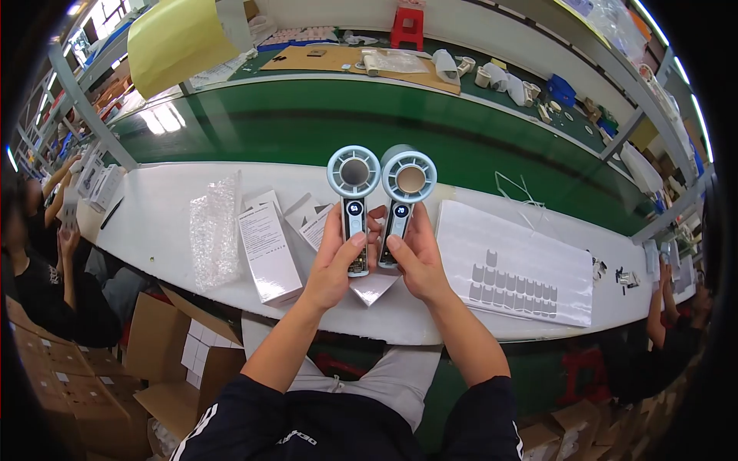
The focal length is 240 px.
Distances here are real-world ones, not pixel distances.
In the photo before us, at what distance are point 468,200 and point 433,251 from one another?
0.828 feet

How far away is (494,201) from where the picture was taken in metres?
0.472

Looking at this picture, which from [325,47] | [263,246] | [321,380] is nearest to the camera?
[263,246]

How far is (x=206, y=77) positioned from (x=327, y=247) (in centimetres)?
116.7

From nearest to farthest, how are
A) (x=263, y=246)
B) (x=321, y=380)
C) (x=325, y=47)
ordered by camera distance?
(x=263, y=246)
(x=321, y=380)
(x=325, y=47)

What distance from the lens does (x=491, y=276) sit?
39.1 cm

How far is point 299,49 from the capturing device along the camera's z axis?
2.648 feet

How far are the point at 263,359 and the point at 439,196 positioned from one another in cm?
44.6

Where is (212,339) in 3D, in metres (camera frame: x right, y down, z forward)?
(-0.582, 0.412, 0.721)

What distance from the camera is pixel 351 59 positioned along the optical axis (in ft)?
2.461

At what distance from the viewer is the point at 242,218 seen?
366mm

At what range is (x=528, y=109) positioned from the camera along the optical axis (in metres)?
0.705

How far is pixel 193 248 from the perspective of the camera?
390mm

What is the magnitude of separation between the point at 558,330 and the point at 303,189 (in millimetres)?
644

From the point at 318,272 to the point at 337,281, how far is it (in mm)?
26

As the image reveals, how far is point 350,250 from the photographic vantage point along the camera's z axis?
0.258 meters

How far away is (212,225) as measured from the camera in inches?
15.21

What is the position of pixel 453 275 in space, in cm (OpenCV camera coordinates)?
(16.2, 7.3, 39.2)

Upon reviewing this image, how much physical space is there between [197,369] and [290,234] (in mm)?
788

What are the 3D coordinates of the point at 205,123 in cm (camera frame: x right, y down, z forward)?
(-88.9, -63.1, 101.7)

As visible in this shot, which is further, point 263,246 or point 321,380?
point 321,380

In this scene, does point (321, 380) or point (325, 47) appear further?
point (325, 47)
